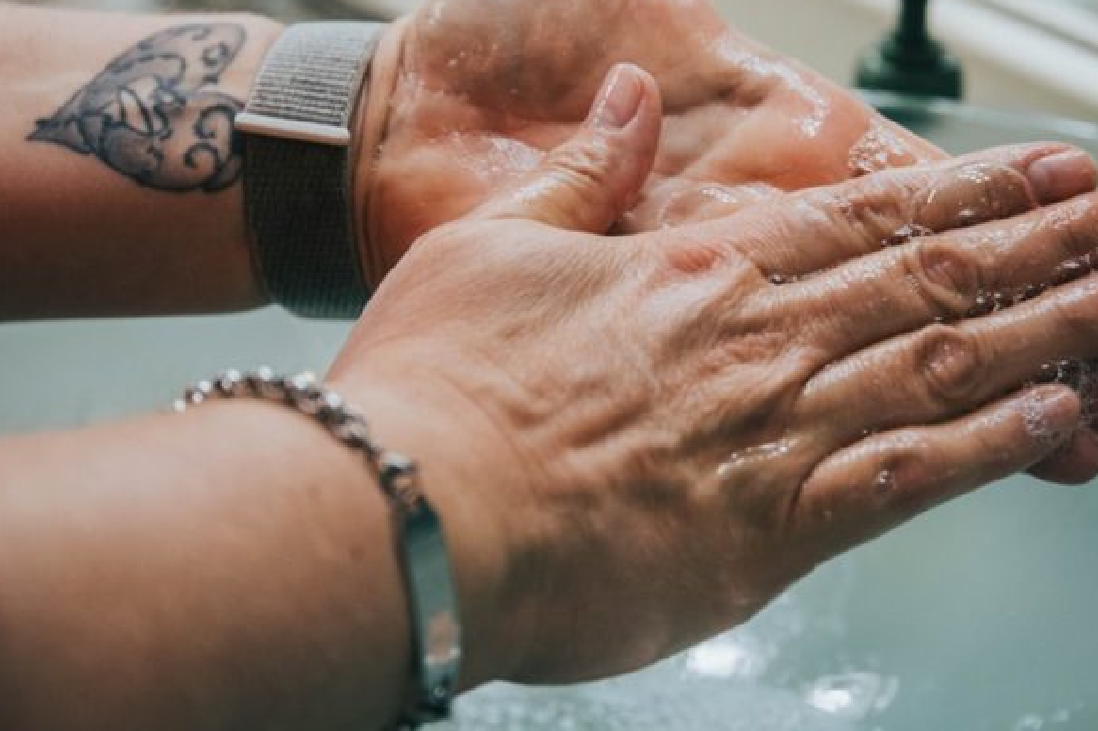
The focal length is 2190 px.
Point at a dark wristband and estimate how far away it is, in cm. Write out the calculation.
Position in the image: (307, 168)
Edges: (304, 315), (311, 25)
Size in the image = sqrt((311 - 304)**2 + (315 - 25)**2) = 290 px
Physical size ~ 6.3 cm
Distance = focal length * physical size / size in the image = 2190 * 6.3 / 290 = 47.6 cm
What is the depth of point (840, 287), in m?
0.394
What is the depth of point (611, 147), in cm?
42.0
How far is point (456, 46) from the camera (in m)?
0.477
